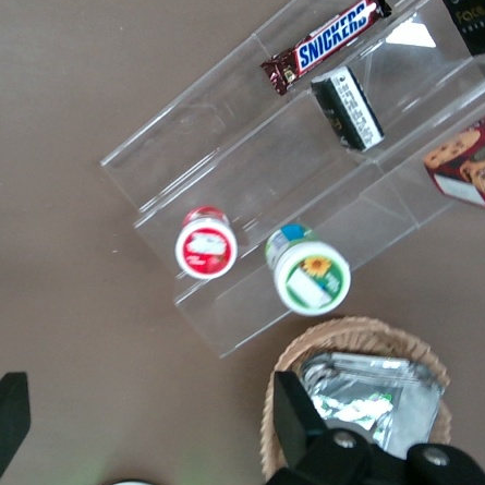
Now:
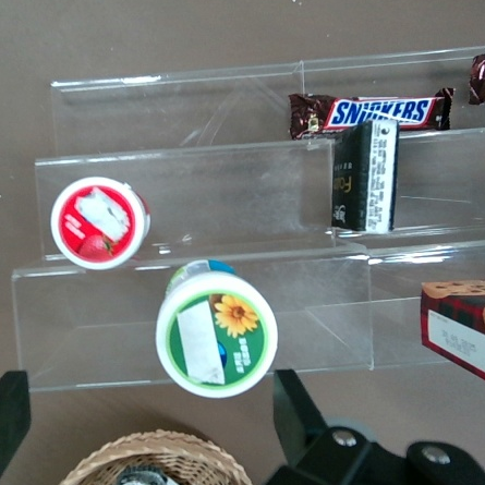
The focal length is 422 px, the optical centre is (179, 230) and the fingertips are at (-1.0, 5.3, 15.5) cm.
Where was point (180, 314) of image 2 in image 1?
[288, 282]
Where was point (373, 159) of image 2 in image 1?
[345, 101]
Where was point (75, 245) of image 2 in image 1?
[202, 269]
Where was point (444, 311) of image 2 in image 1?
[442, 174]
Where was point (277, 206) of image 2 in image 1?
[300, 155]
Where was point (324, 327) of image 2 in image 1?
[374, 221]
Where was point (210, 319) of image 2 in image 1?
[304, 275]
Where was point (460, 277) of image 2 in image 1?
[446, 137]
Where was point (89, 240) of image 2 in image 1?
[208, 262]
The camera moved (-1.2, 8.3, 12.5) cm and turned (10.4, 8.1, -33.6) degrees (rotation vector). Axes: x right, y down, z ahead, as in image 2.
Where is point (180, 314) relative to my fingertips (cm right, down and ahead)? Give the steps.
Match in image 1: (288, 282)
Lens distortion: small
With the camera's turn undone = (288, 282) rotated by (-10.4, -8.1, 33.6) degrees = (163, 393)
Disparity in y = 393 - 314 = 79 px
Pixels from centre = 393 - 230 = 163 px
Depth = (focal length × move down - pixels from centre × move ahead) / disparity = (422 × 8.3 - 163 × 12.5) / 79 = (3502.6 - 2037.5) / 79 = 1465.1 / 79 = 18.5 cm
Right of the camera = (x - centre x) × depth / focal length = (180 - 179) × 18.5 / 422 = 0.0 cm
Down from the camera = (y - centre y) × depth / focal length = (314 - 230) × 18.5 / 422 = 3.7 cm
From the fingertips = (right, down, depth) - fingertips = (0.0, 3.7, 18.5) - (-1.0, 5.3, 15.5) = (1.0, -1.6, 3.0) cm
Between the fingers? no
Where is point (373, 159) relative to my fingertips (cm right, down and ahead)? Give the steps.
Match in image 1: (345, 101)
Lens distortion: small
With the camera's turn undone = (345, 101) rotated by (-10.4, -8.1, 33.6) degrees = (299, 270)
Disparity in y = 270 - 159 = 111 px
Pixels from centre = 270 - 230 = 40 px
Depth = (focal length × move down - pixels from centre × move ahead) / disparity = (422 × 8.3 - 40 × 12.5) / 111 = (3502.6 - 500) / 111 = 3002.6 / 111 = 27.1 cm
Right of the camera = (x - centre x) × depth / focal length = (373 - 179) × 27.1 / 422 = 12.5 cm
Down from the camera = (y - centre y) × depth / focal length = (159 - 230) × 27.1 / 422 = -4.6 cm
From the fingertips = (right, down, depth) - fingertips = (12.5, -4.6, 27.1) - (-1.0, 5.3, 15.5) = (13.5, -9.9, 11.6) cm
Between the fingers? no
